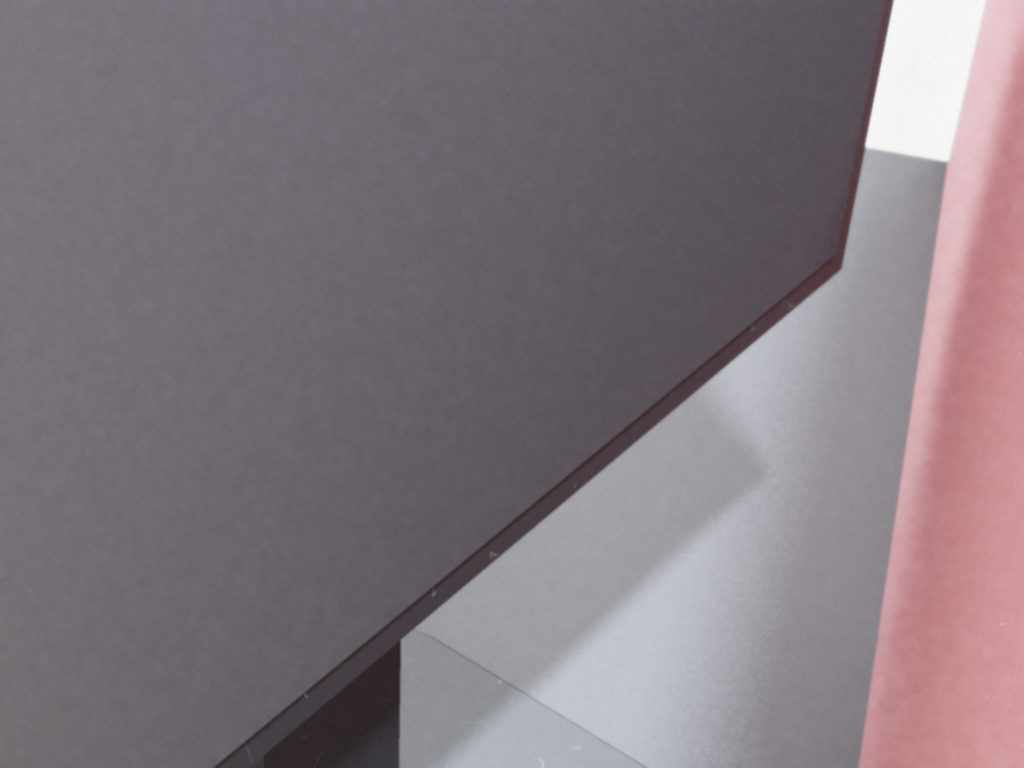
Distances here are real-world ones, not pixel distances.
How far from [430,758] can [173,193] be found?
303 millimetres

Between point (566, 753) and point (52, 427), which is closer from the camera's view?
point (52, 427)

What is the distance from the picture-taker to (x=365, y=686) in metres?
0.468

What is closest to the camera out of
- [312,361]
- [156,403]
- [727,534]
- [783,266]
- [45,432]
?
[45,432]

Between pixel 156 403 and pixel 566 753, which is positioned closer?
pixel 156 403

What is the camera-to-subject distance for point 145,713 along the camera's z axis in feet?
1.211

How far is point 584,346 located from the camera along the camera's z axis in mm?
470

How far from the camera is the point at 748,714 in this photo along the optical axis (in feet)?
1.969

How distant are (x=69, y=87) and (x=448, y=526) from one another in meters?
0.199

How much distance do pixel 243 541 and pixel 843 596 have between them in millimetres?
339

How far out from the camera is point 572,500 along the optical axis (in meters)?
0.689

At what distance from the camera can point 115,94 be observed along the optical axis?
28.7 cm

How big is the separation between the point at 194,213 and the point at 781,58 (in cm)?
23.8

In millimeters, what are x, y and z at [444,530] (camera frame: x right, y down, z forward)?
(-18, 39, 447)

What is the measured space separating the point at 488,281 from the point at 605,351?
7.8 centimetres

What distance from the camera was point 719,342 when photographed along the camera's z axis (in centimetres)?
54.7

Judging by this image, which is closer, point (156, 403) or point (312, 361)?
point (156, 403)

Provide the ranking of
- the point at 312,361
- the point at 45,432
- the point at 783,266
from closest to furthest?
the point at 45,432, the point at 312,361, the point at 783,266

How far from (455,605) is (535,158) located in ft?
0.884

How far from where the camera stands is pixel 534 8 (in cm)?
38.0

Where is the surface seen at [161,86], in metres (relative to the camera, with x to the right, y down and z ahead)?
(-0.061, -0.052, 0.295)

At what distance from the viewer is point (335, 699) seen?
457 millimetres

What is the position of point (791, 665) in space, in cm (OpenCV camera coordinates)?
(10.3, 10.4, 62.1)
